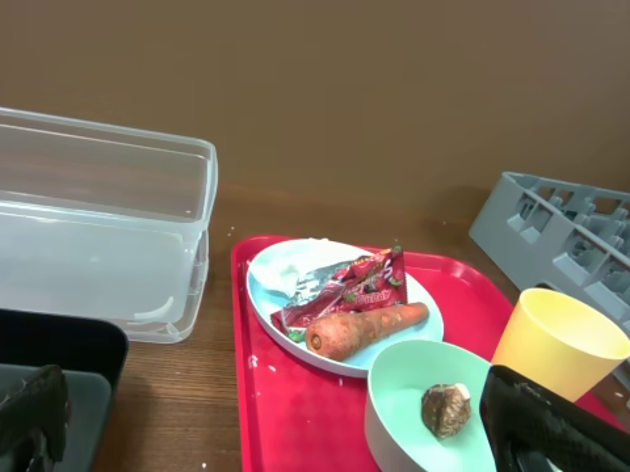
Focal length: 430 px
**Tell me how far into the scene point (x=528, y=439) sits, measured from the camera. Give it in centimeters. Just the number.**
8.2

**Point (x=521, y=345) — depth, in centimeters? Just the number.**
32.5

**From point (x=382, y=445), how far is point (x=528, y=439), in centimeters? Just the number.**
18.5

